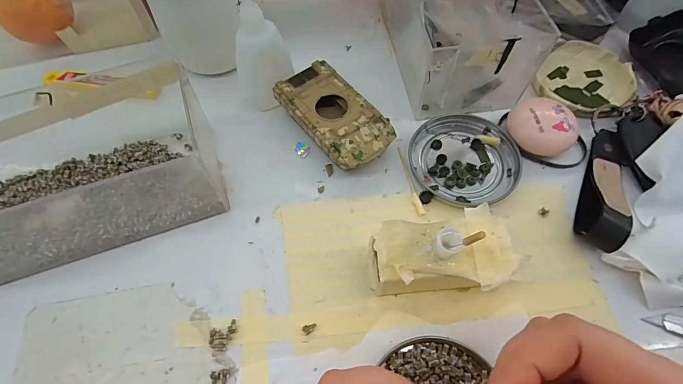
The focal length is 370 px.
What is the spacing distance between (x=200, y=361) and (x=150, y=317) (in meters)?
0.044

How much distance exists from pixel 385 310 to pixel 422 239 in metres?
0.051

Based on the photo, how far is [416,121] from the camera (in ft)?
0.983

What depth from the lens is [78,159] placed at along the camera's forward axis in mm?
279

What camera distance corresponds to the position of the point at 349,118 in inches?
10.68

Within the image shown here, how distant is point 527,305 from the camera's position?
0.228 metres

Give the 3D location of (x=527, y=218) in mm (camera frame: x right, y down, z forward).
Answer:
(129, 19, 256)

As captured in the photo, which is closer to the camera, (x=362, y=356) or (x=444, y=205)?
(x=362, y=356)

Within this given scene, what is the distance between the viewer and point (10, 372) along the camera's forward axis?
216 millimetres

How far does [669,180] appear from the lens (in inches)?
9.68

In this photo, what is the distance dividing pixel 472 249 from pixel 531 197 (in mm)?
86

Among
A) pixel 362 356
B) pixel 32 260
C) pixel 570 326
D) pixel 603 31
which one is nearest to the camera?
pixel 570 326

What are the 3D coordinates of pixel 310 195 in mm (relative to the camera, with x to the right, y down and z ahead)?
(-23, 3, 268)

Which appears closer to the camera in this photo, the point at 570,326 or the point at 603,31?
the point at 570,326

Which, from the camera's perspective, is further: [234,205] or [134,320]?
[234,205]

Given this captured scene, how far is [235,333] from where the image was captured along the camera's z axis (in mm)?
223

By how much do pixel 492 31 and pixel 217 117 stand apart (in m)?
0.241

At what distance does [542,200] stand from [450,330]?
0.117m

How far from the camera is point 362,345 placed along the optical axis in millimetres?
217

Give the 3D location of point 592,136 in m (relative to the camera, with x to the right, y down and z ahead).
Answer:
(0.193, -0.043, 0.283)

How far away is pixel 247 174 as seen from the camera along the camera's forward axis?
280 mm

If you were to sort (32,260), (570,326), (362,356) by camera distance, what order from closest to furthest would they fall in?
(570,326) → (362,356) → (32,260)

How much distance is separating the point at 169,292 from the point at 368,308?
0.129 m
